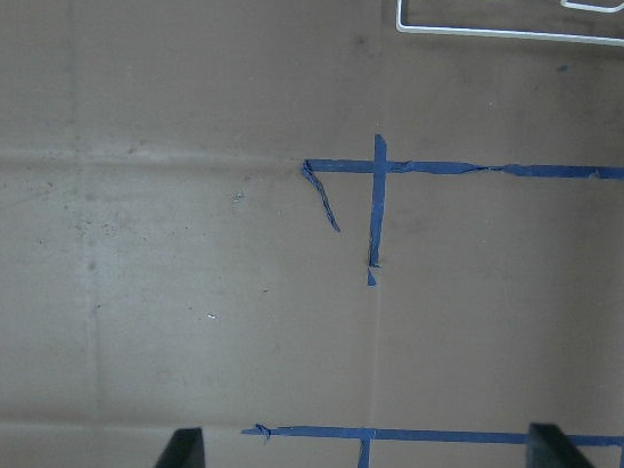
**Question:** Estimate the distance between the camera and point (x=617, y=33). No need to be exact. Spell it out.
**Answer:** four hundred fourteen millimetres

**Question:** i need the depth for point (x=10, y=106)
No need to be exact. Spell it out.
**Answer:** four hundred forty-three millimetres

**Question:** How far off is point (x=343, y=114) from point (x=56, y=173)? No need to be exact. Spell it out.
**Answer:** two hundred forty-six millimetres

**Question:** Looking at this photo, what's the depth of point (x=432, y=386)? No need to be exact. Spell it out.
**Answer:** four hundred sixty-six millimetres

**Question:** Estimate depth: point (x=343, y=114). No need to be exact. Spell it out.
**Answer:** four hundred thirty-four millimetres

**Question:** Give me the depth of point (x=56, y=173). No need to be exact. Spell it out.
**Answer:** four hundred fifty-one millimetres

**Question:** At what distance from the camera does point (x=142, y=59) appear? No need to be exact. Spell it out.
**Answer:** four hundred thirty-four millimetres

